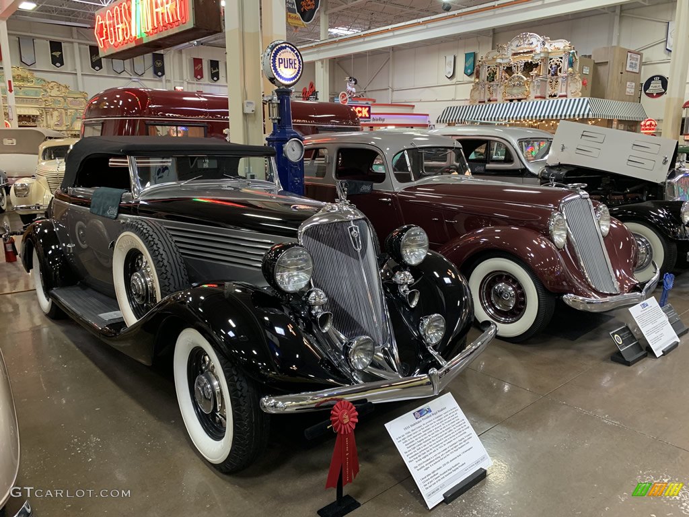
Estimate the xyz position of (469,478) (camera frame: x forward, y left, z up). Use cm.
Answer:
(230, -57, -100)

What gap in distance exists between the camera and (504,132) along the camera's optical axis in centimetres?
688

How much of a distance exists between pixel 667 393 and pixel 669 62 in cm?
1660

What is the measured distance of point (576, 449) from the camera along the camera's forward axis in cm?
260

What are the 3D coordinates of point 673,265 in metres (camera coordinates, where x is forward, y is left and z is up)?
(5.46, -3.54, -0.08)

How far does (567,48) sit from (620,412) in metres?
13.5

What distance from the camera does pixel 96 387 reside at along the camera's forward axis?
320 cm

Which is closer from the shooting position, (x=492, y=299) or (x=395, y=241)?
(x=395, y=241)

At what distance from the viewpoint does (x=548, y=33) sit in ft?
61.5

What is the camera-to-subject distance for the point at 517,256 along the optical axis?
152 inches

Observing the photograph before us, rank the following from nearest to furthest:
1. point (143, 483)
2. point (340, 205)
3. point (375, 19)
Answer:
1. point (143, 483)
2. point (340, 205)
3. point (375, 19)

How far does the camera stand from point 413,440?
7.17ft

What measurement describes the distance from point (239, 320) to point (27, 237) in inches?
126

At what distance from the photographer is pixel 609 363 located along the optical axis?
144 inches

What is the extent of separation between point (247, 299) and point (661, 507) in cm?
202

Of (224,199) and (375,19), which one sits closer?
(224,199)

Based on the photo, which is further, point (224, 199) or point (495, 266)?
point (495, 266)

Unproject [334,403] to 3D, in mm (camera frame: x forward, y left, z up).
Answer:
(2066, 40, -591)

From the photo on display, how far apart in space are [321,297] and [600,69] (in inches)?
622

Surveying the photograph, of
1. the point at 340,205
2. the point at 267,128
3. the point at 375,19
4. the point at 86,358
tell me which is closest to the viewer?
the point at 340,205

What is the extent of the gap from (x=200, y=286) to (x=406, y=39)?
1525 centimetres

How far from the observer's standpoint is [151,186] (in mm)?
3518

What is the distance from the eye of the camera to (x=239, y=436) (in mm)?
2209
